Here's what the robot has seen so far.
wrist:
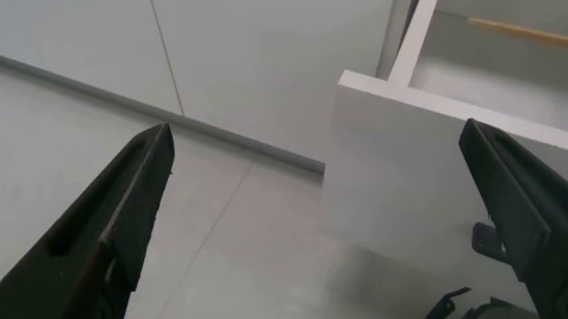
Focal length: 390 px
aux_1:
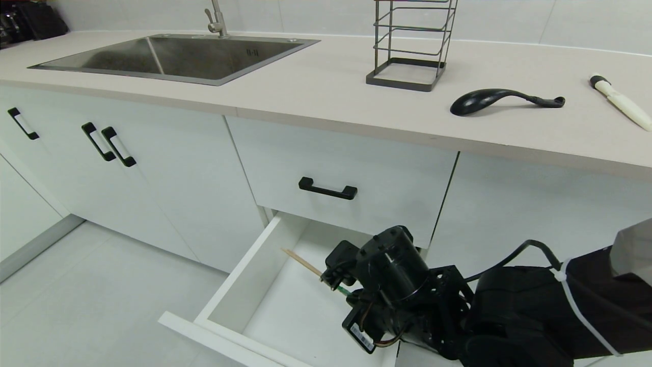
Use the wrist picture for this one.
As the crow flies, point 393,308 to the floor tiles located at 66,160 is 754mm.
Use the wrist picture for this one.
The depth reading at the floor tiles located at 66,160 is 888mm.
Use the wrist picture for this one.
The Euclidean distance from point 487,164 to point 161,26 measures 658mm.
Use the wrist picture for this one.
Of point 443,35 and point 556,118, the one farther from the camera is point 443,35.
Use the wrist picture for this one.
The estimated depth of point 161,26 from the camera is 669mm.
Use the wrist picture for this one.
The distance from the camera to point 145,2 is 642mm.
